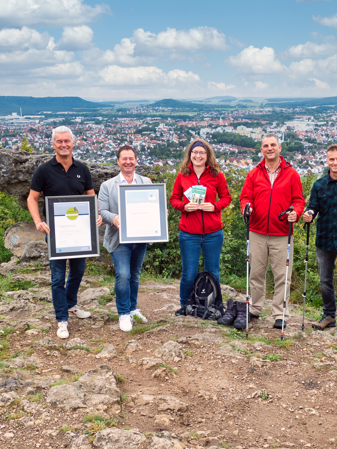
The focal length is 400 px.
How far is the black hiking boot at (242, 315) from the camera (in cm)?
551.2
